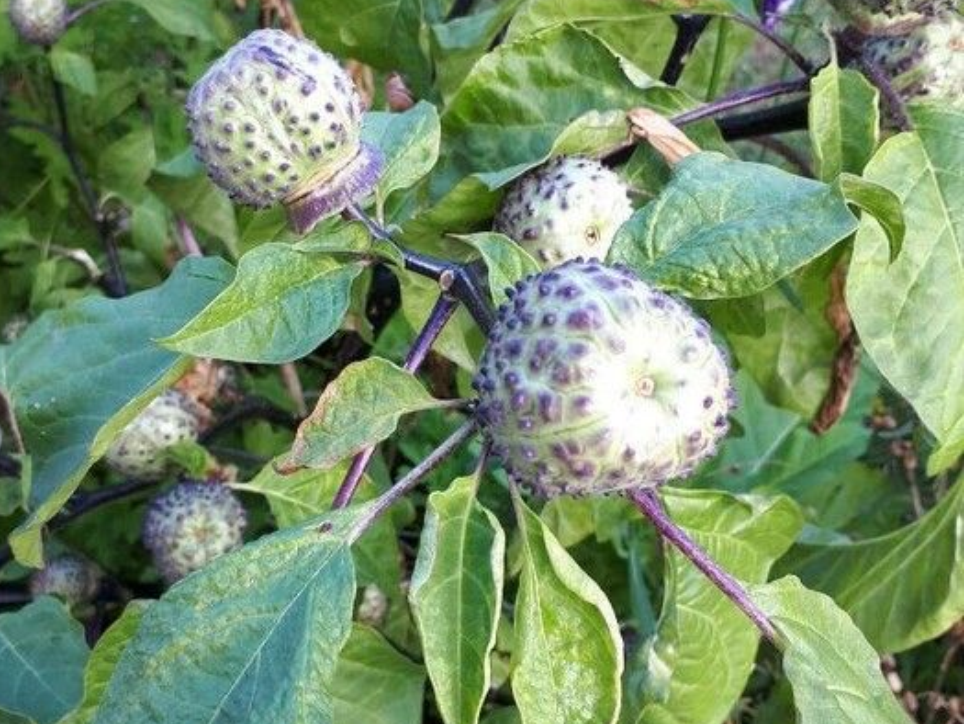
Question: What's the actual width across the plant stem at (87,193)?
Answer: 0.3 centimeters

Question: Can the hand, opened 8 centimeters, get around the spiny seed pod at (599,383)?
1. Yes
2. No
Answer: 1. Yes

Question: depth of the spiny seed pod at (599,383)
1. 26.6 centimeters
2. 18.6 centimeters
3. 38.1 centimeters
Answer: 1. 26.6 centimeters

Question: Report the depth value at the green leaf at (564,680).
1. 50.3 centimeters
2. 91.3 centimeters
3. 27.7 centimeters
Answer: 3. 27.7 centimeters

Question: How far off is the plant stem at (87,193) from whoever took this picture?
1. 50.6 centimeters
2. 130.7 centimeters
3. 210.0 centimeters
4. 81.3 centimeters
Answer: 1. 50.6 centimeters

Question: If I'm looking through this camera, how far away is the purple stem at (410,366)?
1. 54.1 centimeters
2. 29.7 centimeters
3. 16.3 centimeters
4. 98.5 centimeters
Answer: 2. 29.7 centimeters

